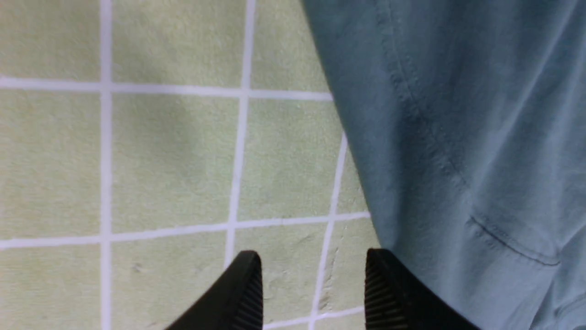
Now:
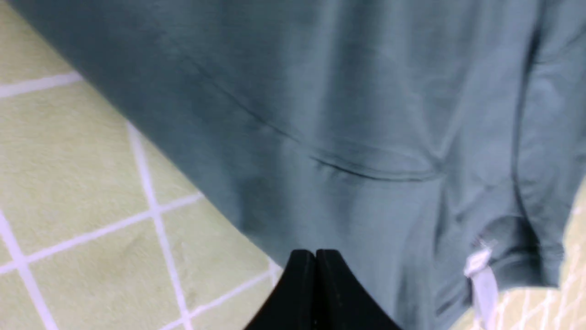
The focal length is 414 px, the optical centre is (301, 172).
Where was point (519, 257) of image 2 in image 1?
out of view
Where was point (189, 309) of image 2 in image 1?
[319, 311]
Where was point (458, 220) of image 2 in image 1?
[556, 315]
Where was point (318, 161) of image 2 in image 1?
[471, 217]
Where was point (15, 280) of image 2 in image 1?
[222, 238]
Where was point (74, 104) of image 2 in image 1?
[318, 116]
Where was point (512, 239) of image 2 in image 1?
out of view
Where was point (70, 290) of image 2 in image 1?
hidden
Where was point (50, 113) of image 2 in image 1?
[300, 118]
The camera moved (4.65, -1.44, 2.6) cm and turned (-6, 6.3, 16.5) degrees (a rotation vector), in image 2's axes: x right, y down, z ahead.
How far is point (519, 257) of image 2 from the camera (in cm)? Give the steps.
Match in image 1: out of view, so can't triangulate
Depth by eye ≈ 29.9 cm
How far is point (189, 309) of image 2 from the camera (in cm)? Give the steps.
Match in image 1: (319, 311)
Lens distortion: small
Corrected for the turn = (319, 311) rotated by (6, -6.3, -16.5) degrees = (306, 260)
Shift in x = 306 − 189 = 117 px
Pixels from centre = 306 − 301 = 5 px
Depth = (focal length × move right − pixels from centre × move ahead) / shift = (414 × 4.65 − 5 × 2.6) / 117 = (1925.1 − 13) / 117 = 1912.1 / 117 = 16.3 cm
